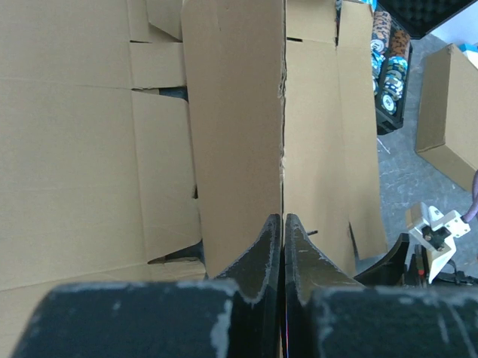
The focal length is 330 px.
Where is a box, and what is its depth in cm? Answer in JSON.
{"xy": [457, 142], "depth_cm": 60.7}
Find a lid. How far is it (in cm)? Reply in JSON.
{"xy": [419, 15], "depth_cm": 56.7}
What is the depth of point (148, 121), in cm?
34.0
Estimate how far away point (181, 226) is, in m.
0.34
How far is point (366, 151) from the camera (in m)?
0.49
